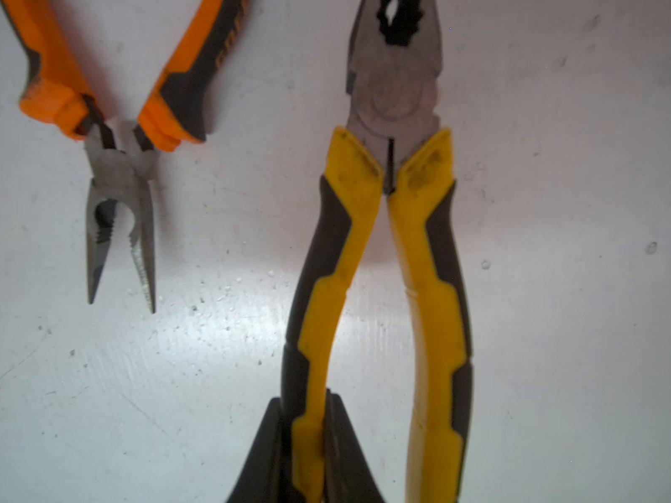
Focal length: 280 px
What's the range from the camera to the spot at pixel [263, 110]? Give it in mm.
124 millimeters

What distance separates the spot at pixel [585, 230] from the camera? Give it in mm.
153 millimeters

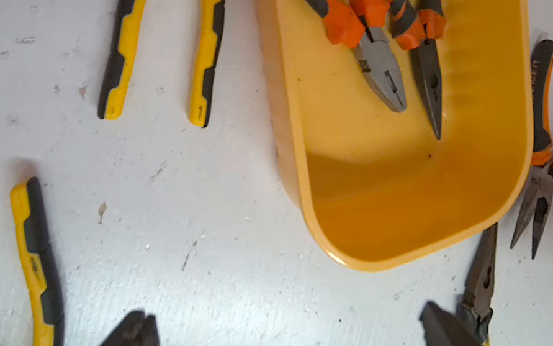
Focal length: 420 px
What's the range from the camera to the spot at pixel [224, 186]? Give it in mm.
262 millimeters

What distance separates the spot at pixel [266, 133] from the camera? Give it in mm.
264 millimeters

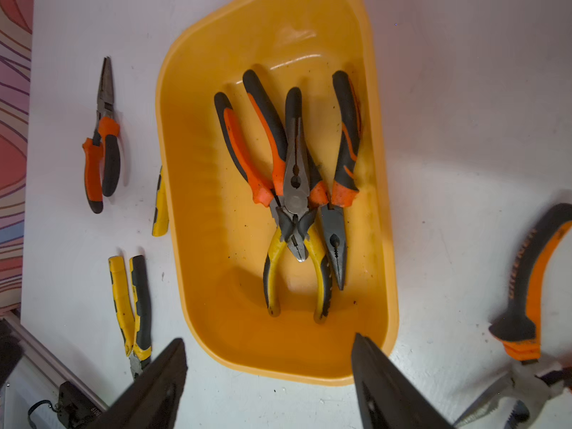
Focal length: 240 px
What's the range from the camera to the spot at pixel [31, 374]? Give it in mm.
433 millimeters

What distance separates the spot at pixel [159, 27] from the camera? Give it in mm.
277 millimeters

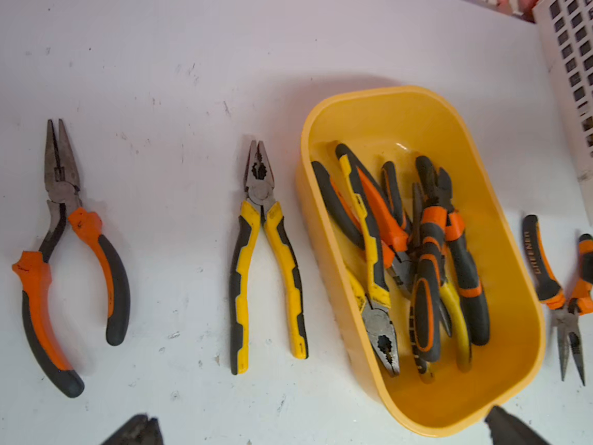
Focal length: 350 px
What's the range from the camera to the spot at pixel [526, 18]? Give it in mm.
504 millimeters

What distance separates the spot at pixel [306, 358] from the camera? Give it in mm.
275 millimeters

